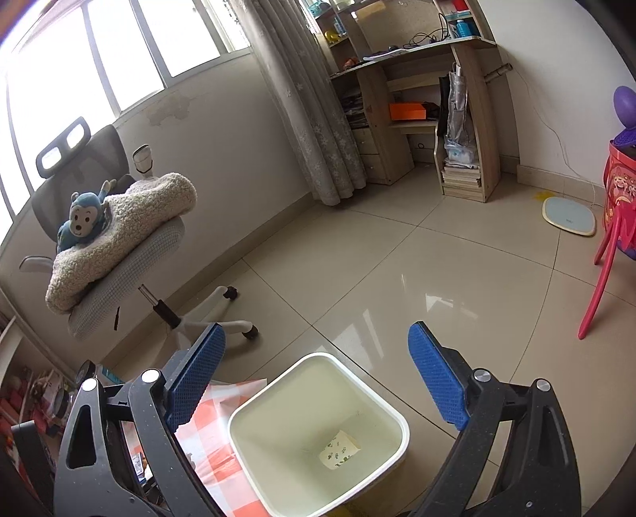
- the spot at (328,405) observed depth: 0.418 meters
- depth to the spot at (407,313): 0.680 meters
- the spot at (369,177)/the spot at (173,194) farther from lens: the spot at (369,177)
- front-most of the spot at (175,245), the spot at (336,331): the spot at (175,245)
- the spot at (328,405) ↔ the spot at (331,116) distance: 1.251 meters
